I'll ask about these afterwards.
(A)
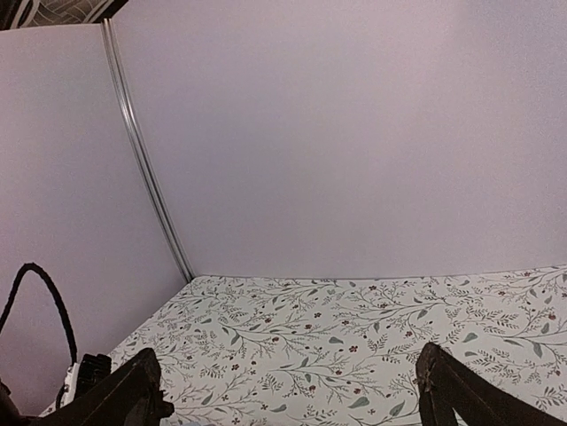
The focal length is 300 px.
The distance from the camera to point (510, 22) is 364 millimeters.
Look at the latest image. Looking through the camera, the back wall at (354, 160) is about 618 millimeters away.
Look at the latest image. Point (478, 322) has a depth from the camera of 455 millimeters.
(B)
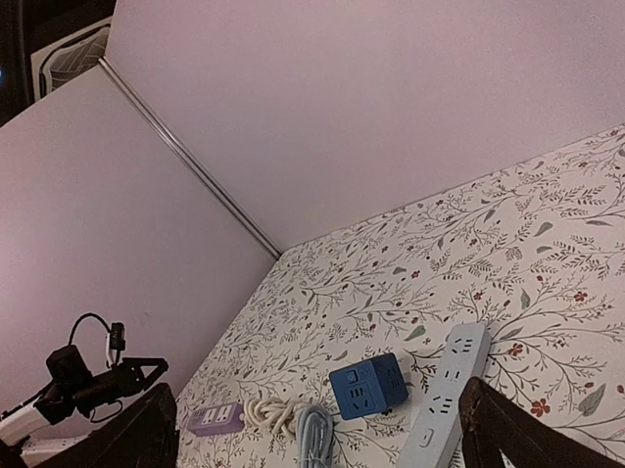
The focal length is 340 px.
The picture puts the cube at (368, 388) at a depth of 318 millimeters.
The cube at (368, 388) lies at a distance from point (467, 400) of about 254 millimeters.
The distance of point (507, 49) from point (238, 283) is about 947 millimeters.
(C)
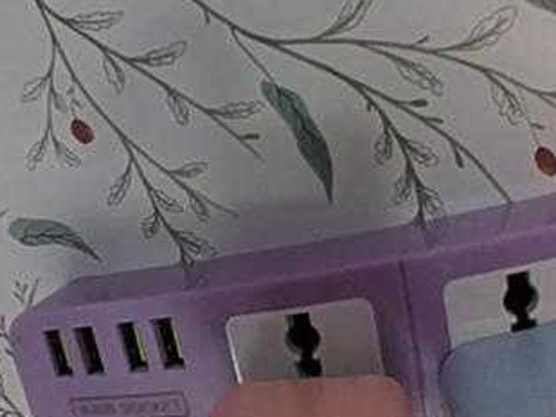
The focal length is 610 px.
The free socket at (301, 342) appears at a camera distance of 138 millimeters.
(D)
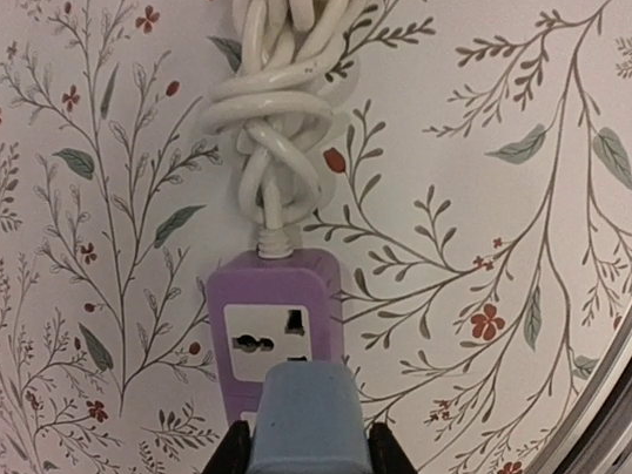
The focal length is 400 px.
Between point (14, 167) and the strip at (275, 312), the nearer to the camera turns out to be the strip at (275, 312).
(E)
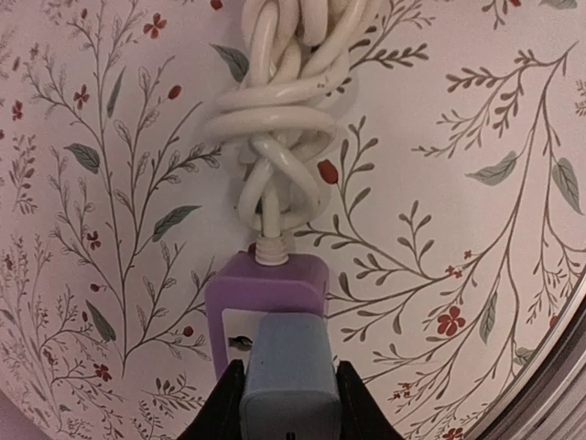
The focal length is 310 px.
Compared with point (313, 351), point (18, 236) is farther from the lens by 94 millimeters.
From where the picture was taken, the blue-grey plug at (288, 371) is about 77 millimeters away.
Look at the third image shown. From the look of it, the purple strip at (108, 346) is 145 millimeters from the camera.
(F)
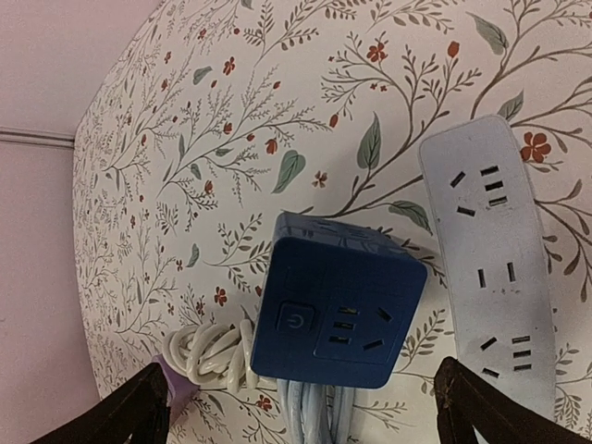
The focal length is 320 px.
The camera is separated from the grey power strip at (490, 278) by 109 millimeters.
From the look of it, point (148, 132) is 350 millimeters from the camera.
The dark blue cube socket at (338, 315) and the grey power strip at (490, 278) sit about 64 millimeters from each other.
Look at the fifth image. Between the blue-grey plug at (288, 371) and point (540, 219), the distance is 136 millimeters.
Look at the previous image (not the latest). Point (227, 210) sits 146 millimeters from the camera.
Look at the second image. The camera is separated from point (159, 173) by 961 millimeters.
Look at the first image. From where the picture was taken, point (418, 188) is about 579 millimeters away.
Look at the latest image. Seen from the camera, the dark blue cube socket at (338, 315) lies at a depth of 112 millimeters.
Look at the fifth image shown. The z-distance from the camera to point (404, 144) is 126 millimeters.
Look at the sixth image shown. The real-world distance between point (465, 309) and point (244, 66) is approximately 238 millimeters.
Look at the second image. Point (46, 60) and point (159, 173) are 1278 millimeters apart.
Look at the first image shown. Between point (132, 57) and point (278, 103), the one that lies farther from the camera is point (132, 57).
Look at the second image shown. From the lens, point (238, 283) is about 1042 millimeters away.
